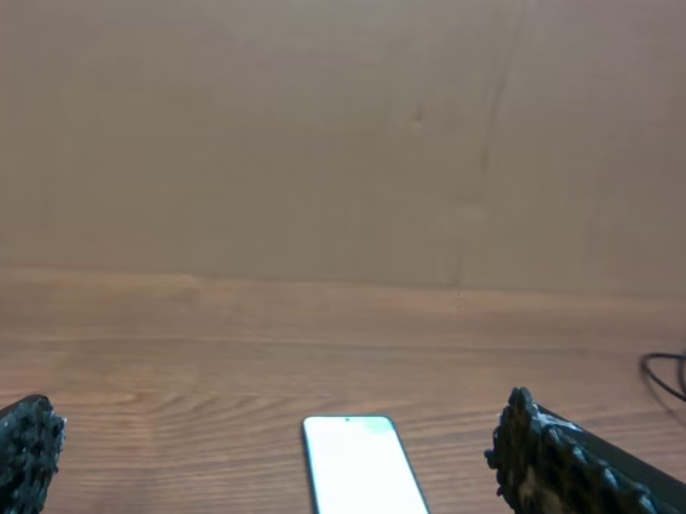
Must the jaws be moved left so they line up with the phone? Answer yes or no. no
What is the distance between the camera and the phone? about 330 mm
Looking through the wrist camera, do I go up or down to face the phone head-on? down
